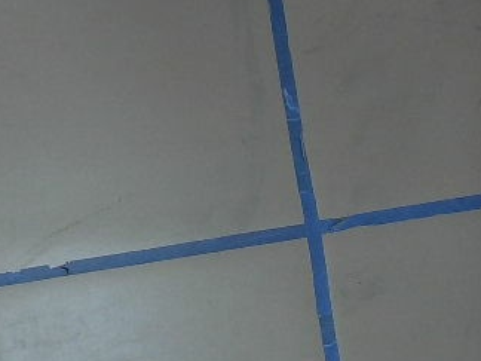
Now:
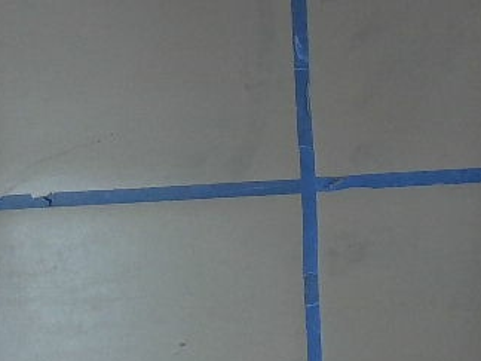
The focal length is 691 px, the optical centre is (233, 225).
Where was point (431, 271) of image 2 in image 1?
[443, 299]
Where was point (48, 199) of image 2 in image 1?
[65, 268]
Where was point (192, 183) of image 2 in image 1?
[201, 238]
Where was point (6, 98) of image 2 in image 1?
[17, 177]
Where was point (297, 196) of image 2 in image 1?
[303, 240]
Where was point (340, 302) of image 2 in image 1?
[357, 339]
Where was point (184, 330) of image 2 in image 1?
out of view
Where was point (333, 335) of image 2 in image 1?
out of view
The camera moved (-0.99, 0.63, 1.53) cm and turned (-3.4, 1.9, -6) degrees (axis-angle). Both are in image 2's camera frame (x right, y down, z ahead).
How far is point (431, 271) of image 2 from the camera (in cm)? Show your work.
Match in image 1: (443, 299)
Lens distortion: small
Corrected for the turn = (443, 299) rotated by (3.4, -1.9, 6) degrees = (411, 277)
Shift in x = 411 - 431 = -20 px
Pixels from centre = 411 - 233 = 178 px
Depth = (focal length * move right - pixels from centre * move ahead) / shift = (691 * (-0.99) - 178 * 1.53) / (-20) = (-684.09 - 272.34) / (-20) = -956.43 / (-20) = 47.8 cm
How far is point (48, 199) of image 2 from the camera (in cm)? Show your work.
Match in image 1: (65, 268)
Lens distortion: small
Corrected for the turn = (65, 268) rotated by (3.4, -1.9, 6) degrees = (39, 208)
Shift in x = 39 - 48 = -9 px, too small to triangulate
Depth by eye: about 47.8 cm
